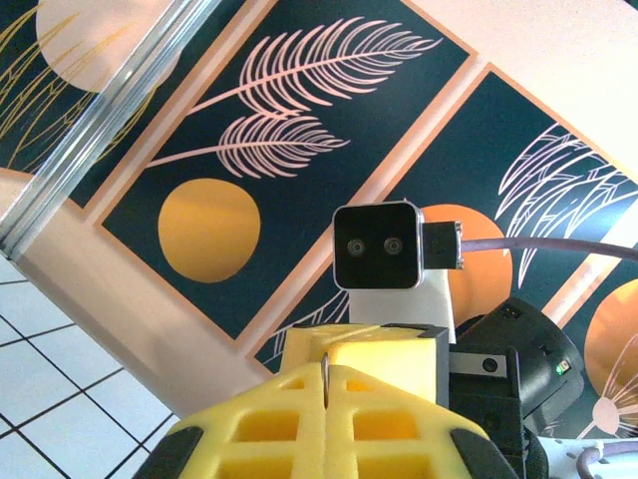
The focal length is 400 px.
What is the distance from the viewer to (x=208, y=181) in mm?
668

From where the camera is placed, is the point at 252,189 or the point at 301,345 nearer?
the point at 301,345

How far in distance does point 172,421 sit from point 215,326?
6.25 inches

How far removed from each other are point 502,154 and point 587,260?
21.7 centimetres

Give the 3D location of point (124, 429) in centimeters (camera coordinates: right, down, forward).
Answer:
(-24.0, 23.4, 48.6)

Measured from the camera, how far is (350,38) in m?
0.65

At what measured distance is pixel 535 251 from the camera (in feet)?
2.06

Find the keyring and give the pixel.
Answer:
[326, 367]

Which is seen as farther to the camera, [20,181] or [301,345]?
[20,181]

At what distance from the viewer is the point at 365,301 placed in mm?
204

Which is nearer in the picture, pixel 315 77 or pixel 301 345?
pixel 301 345

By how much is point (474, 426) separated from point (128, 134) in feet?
2.42

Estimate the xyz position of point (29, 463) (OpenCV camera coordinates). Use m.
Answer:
(-0.274, 0.211, 0.373)

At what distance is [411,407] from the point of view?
0.233ft

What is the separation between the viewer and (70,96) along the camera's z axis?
60.0cm

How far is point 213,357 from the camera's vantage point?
2.181 ft

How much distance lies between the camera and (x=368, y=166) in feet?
2.12

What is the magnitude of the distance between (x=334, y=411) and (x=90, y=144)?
2.401 feet
